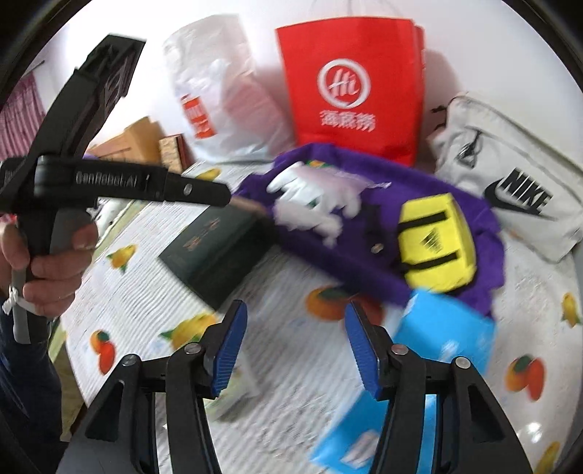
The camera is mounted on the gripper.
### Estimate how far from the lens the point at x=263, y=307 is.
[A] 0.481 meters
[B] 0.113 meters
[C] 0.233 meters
C

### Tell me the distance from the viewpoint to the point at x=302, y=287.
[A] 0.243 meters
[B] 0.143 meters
A

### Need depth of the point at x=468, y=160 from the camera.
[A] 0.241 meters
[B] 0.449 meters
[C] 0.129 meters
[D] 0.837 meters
A

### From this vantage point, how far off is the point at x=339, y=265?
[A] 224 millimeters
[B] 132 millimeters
A

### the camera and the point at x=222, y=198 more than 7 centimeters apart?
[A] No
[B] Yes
B

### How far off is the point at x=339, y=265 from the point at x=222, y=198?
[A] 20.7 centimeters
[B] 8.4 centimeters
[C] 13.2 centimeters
C

